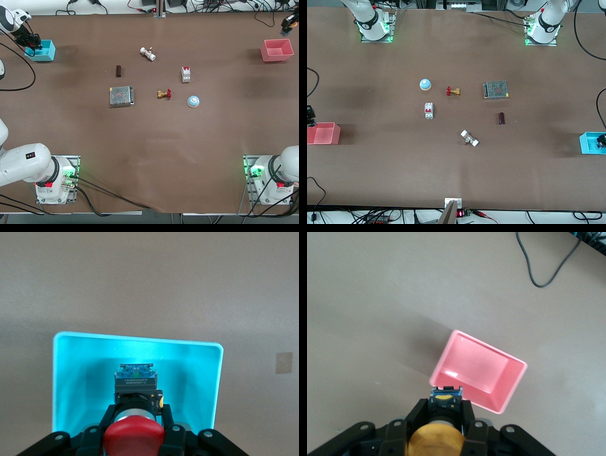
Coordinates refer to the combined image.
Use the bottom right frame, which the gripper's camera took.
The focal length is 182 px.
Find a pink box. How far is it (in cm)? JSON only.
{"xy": [477, 372], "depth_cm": 39.3}
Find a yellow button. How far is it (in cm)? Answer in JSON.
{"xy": [436, 441], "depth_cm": 10.7}
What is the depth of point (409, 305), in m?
0.366
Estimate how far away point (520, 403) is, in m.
0.411
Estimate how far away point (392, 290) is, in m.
0.360
